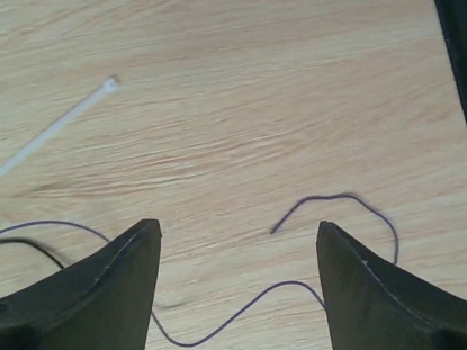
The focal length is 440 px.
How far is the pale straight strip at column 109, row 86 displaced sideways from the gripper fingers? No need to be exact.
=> Left: 4 in
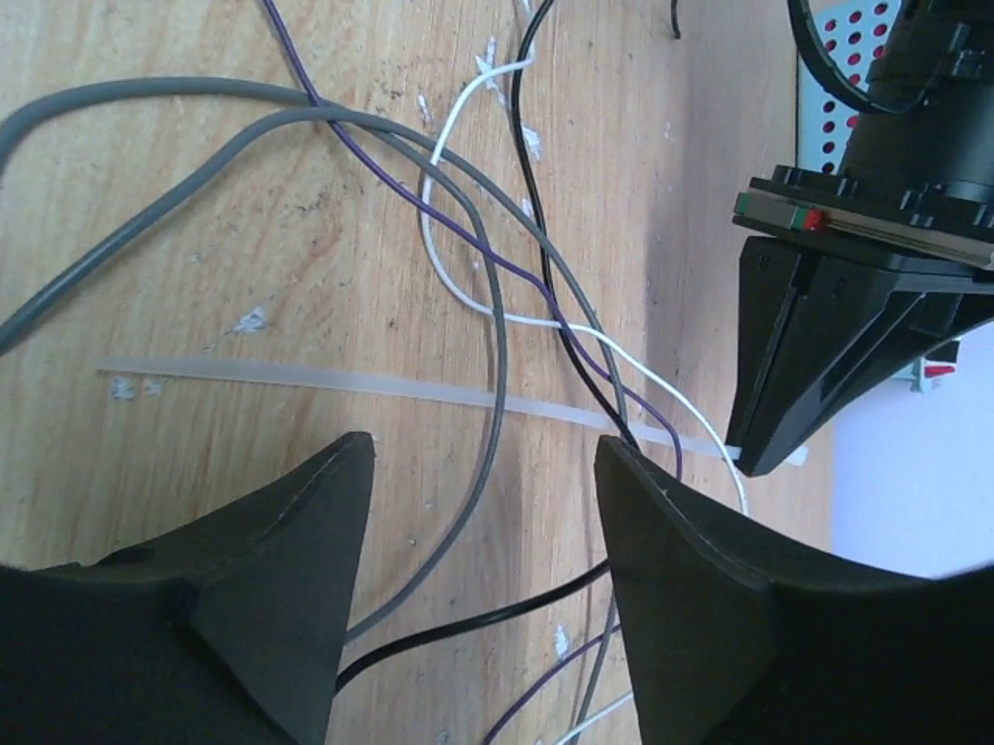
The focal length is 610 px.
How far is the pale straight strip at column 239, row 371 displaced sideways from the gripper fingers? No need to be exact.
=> Left: 2 in
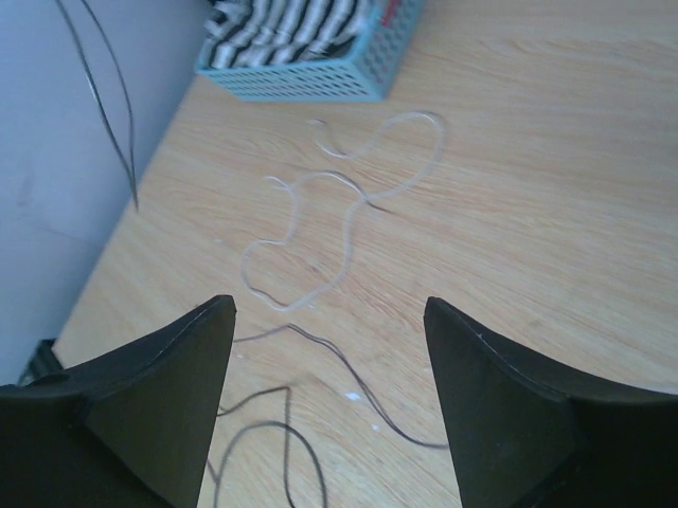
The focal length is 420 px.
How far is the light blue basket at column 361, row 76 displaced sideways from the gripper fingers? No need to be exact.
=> Right: 1 in
